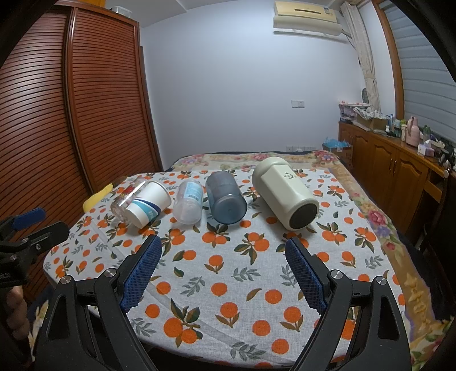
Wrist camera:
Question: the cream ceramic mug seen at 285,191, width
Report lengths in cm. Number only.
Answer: 7.3

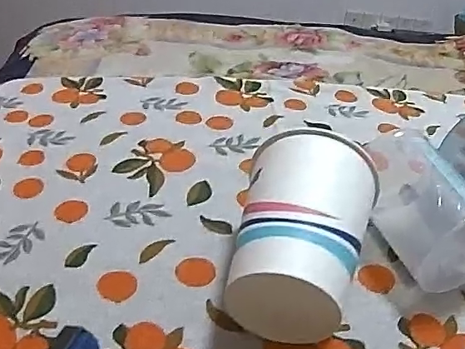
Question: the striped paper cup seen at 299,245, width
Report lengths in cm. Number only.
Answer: 5.6

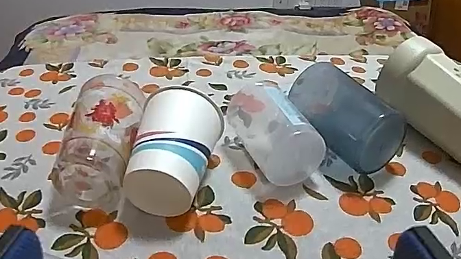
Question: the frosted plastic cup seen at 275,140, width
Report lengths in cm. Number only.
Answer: 5.6

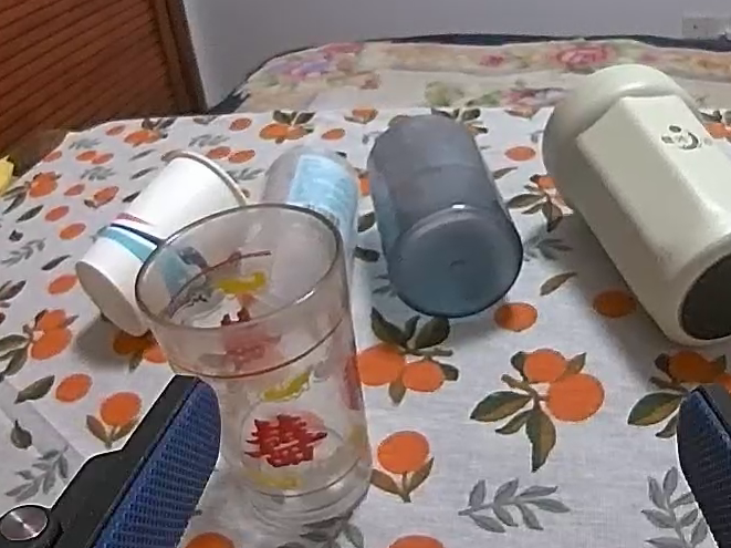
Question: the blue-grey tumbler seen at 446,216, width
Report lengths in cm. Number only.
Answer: 6.2

